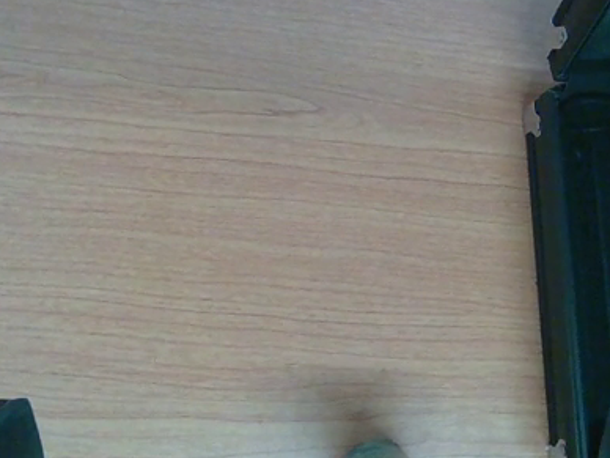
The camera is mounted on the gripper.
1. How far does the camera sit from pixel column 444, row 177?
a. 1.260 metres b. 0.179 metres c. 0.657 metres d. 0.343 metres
d
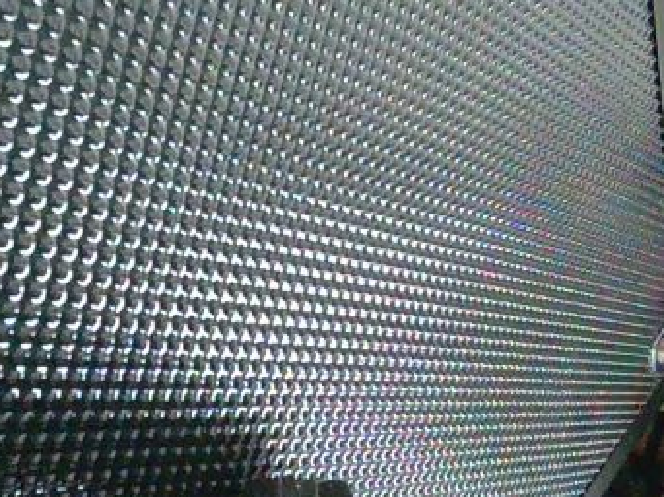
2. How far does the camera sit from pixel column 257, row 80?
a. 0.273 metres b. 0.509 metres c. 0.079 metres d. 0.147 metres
c
